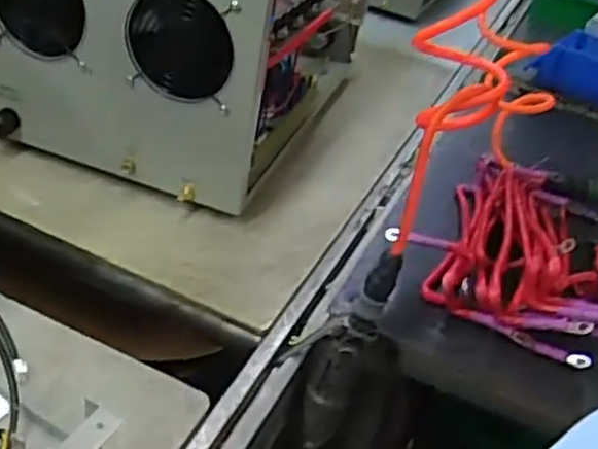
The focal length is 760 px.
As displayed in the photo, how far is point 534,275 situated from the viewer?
69.8 centimetres

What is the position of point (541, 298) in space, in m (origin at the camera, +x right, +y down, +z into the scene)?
(0.218, 0.066, 0.700)

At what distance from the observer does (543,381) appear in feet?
2.25

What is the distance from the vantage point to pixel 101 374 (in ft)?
2.01

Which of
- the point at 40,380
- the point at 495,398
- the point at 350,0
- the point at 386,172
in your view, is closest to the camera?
the point at 40,380

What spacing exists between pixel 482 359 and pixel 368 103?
0.49m

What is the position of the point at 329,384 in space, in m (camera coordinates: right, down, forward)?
(0.027, 0.139, 0.669)

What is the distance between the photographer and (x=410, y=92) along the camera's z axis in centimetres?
114.9

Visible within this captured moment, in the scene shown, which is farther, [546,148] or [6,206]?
[546,148]

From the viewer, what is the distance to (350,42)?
1111 millimetres

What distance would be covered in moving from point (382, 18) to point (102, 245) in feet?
2.60

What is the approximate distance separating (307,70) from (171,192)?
1.264 ft

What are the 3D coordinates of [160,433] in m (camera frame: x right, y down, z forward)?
(-0.107, 0.160, 0.581)

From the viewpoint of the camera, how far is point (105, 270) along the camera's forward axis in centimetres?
74.3

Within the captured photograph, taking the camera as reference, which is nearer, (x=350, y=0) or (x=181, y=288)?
(x=181, y=288)

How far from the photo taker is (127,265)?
0.74m

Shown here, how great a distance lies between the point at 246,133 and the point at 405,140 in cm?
33.7

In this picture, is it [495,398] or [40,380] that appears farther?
[495,398]

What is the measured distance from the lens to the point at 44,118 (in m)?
0.80

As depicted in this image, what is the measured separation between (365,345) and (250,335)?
11.6 centimetres

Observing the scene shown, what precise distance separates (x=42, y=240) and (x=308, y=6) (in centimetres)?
39.9

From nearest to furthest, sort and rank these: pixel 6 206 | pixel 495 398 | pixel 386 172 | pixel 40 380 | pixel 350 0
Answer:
pixel 40 380, pixel 495 398, pixel 6 206, pixel 386 172, pixel 350 0

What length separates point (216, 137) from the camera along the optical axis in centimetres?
75.2
